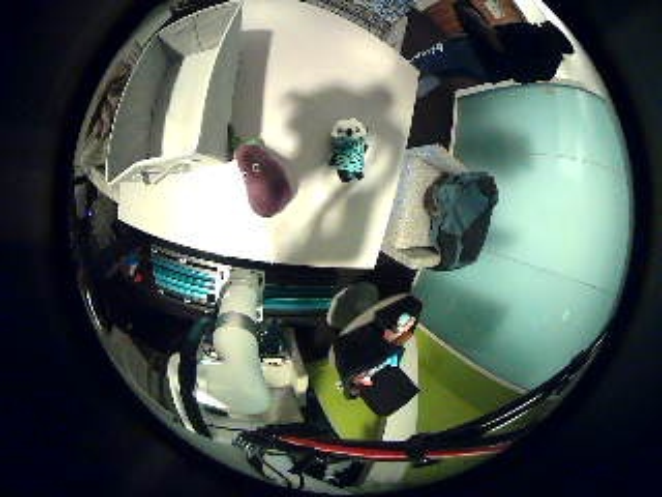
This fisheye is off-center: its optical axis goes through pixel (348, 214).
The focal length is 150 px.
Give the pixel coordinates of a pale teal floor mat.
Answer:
(547,226)

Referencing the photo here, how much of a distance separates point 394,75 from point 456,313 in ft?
7.776

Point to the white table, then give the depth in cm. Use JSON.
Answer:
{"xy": [342, 222], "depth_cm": 41.7}

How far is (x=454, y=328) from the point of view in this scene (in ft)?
4.592

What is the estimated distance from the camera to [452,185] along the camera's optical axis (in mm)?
1023

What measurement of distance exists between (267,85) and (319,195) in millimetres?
299

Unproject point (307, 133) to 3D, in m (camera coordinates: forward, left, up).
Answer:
(0.334, 0.103, 0.183)

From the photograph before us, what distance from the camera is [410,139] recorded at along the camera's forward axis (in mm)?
1531

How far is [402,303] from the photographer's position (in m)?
1.018

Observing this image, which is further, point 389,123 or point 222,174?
point 389,123

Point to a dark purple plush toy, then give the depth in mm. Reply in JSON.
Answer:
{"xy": [265, 179], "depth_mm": 240}

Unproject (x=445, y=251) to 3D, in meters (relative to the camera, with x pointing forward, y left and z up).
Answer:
(1.043, -0.727, -0.309)

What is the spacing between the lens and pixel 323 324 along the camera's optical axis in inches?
53.51

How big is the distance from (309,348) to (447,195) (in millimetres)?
2051

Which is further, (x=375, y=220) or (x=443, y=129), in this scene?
(x=443, y=129)

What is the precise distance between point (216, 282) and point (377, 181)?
540 millimetres

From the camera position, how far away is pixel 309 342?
1.318m

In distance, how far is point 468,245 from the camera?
1.029 m

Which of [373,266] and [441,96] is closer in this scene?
[373,266]

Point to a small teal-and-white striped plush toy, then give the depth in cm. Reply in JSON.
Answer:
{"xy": [350, 148], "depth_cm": 33.7}

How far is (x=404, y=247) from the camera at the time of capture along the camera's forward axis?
102.2cm
